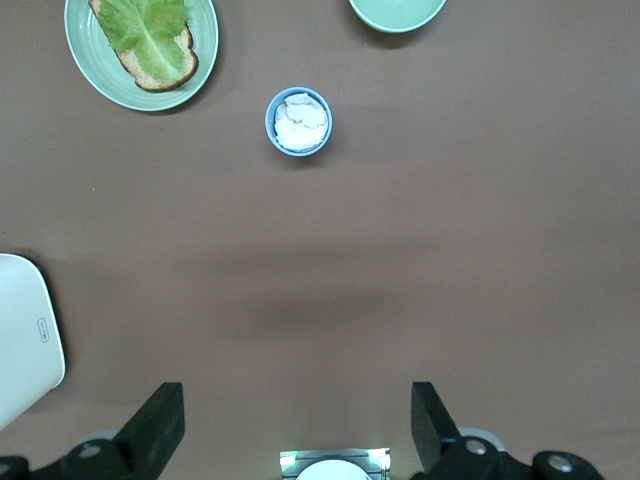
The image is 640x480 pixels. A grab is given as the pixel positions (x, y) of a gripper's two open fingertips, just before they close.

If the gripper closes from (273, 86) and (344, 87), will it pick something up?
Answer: No

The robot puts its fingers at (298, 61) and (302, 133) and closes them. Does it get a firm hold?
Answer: No

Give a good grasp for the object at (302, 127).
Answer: [[264, 134], [326, 98]]

